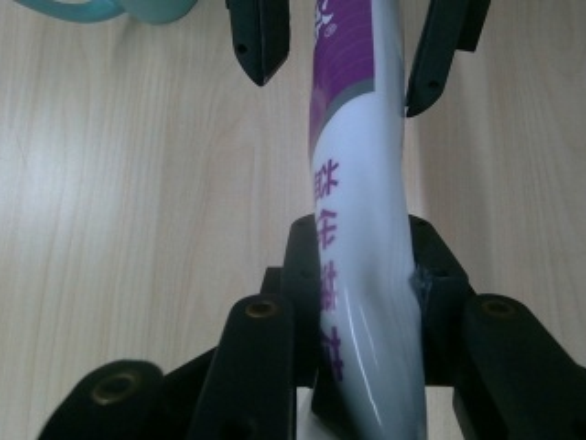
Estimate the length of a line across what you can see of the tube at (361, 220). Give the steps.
Actual size ≈ 1.9 cm
Edge pixels: (316, 223), (408, 217)
Apparent size = √((408 − 316)² + (223 − 217)²) = 92 px
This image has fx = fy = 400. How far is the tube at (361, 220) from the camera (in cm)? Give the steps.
Distance from the camera = focal length × actual size ÷ apparent size = 400 × 1.9 ÷ 92 = 8.3 cm
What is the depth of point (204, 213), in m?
0.226
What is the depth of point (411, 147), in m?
0.200
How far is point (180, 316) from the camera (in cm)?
22.0
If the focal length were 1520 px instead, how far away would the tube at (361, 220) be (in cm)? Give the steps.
Distance from the camera = focal length × actual size ÷ apparent size = 1520 × 1.9 ÷ 92 = 31.4 cm
